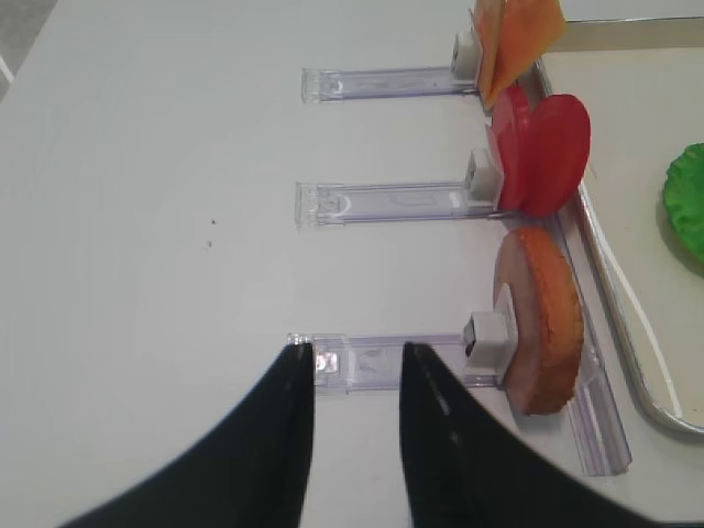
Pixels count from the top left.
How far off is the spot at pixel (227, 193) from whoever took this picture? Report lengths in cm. 41.9 cm
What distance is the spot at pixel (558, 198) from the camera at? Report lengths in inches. 13.3 in
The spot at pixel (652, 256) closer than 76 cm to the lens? yes
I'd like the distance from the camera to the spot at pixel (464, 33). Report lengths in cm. 44.9 cm
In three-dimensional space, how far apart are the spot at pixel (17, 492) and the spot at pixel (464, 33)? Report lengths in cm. 44.4 cm
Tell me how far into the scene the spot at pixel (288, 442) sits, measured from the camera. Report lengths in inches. 3.4 in
